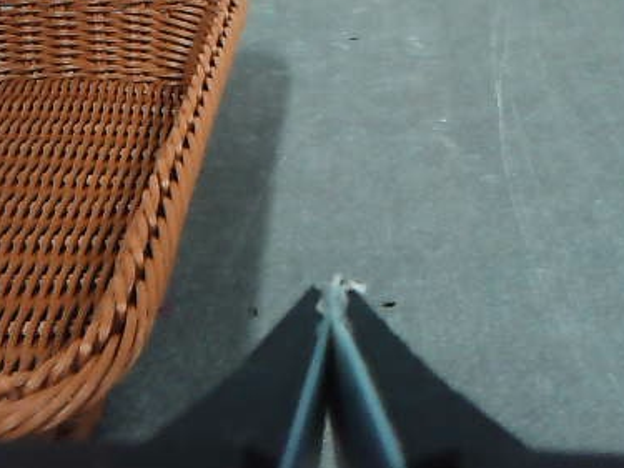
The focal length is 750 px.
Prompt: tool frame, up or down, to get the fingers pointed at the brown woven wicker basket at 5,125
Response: down

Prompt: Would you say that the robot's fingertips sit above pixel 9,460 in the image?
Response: yes

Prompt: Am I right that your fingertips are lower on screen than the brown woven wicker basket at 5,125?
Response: yes

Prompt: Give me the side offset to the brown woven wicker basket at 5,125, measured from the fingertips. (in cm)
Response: left by 16.9

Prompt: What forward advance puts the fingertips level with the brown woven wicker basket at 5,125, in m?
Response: 0.249

